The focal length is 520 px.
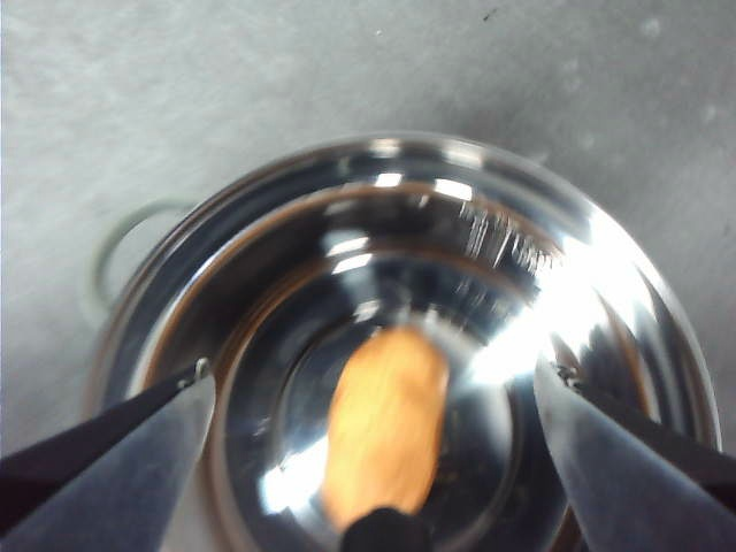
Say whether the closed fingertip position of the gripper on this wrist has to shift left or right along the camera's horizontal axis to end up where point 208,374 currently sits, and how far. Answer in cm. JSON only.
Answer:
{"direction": "left", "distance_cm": 4.0}

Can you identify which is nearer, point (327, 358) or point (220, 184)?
point (327, 358)

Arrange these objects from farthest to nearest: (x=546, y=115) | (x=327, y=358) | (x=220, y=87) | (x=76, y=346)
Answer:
(x=220, y=87) > (x=546, y=115) > (x=76, y=346) > (x=327, y=358)

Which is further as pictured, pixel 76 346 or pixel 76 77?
pixel 76 77

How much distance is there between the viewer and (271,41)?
0.414 meters

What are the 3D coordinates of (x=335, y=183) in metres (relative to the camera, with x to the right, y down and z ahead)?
(-0.018, -0.038, 0.217)

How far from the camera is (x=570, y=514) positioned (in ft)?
0.756

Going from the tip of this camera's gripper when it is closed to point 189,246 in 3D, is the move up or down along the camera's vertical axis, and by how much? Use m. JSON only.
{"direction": "up", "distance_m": 0.037}

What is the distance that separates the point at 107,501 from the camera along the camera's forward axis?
85mm

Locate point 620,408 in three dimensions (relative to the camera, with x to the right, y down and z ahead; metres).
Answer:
(0.049, 0.027, 0.105)

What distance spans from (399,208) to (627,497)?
15.7cm

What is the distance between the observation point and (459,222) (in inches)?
9.23

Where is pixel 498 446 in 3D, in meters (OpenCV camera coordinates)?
(0.064, 0.091, 0.274)

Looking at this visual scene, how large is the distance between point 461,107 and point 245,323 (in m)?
0.232

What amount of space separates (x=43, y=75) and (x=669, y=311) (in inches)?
18.73

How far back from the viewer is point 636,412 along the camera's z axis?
104mm

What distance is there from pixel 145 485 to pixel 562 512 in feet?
0.652

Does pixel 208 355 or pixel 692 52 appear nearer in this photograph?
pixel 208 355

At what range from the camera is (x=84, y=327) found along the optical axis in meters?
0.352

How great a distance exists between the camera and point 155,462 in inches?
3.92

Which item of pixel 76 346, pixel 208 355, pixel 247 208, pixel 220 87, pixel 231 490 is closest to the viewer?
pixel 247 208

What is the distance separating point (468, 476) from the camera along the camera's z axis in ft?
0.892

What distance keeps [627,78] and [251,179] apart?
30.6 centimetres

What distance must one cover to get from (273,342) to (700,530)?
226 mm

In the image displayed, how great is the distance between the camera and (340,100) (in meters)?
0.392

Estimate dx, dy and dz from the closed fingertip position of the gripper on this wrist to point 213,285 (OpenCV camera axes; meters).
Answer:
(-0.069, -0.021, 0.086)

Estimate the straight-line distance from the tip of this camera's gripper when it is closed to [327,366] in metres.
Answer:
0.167
